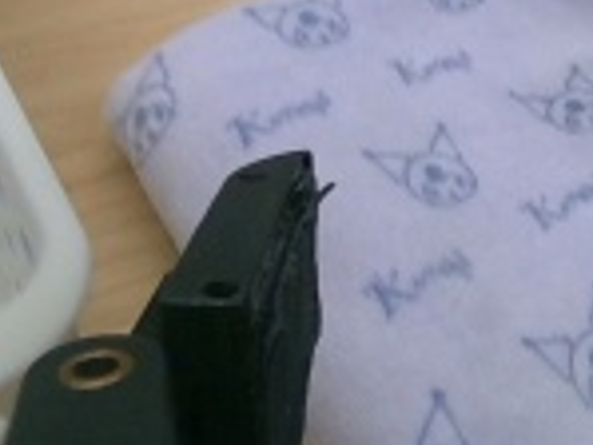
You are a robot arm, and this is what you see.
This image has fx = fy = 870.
[request] the camera and point (316, 415) more than 40cm apart? Write 1 for yes and 0 for no.
[reply] 0
[request] Which one is more distant from the lens: point (37, 77) or point (451, 375)?
[reply] point (37, 77)
[request] Would you say point (304, 5) is behind point (153, 415), depth-wise, from the camera's view? Write 1 for yes and 0 for no.
[reply] 1
